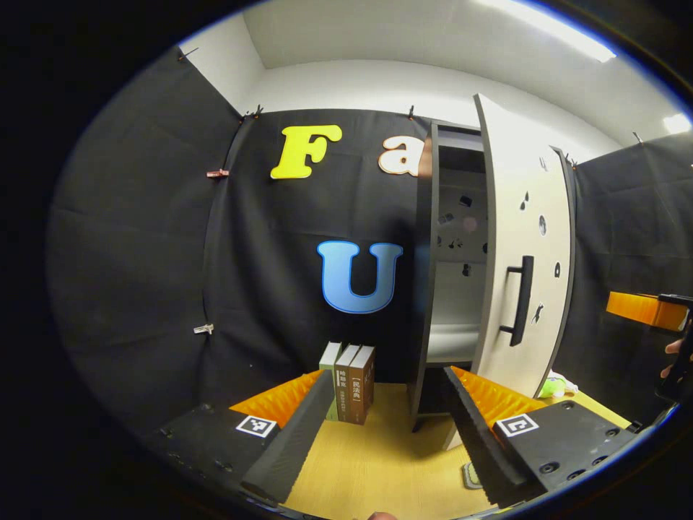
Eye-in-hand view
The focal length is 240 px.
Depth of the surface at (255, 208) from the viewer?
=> 34.5 in
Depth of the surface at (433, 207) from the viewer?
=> 18.2 in
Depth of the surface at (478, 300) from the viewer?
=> 27.8 in
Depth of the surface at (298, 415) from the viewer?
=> 3.9 in
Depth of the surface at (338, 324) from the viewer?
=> 35.1 in
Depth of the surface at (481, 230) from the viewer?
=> 28.3 in
